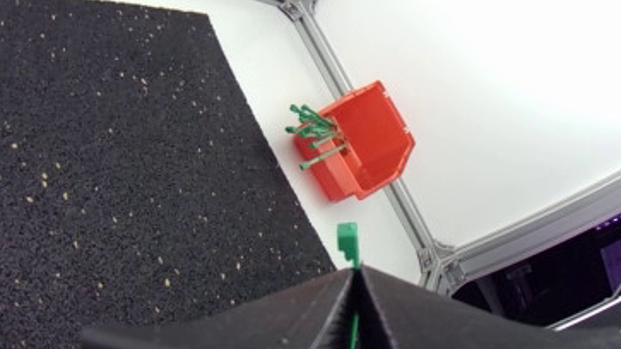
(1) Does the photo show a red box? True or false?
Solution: true
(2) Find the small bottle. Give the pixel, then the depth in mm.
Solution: I don't see a small bottle.
